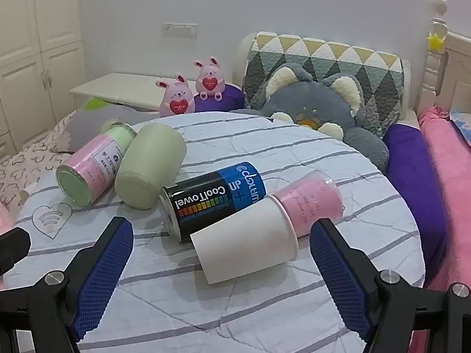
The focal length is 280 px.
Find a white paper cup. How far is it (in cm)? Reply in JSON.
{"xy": [256, 238], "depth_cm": 23.5}
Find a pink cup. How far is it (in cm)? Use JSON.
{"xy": [309, 199], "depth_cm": 28.1}
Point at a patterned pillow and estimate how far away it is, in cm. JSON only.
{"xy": [379, 71], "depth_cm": 93.2}
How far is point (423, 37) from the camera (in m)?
0.880
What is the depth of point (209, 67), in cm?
103.4
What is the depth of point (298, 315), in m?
0.213
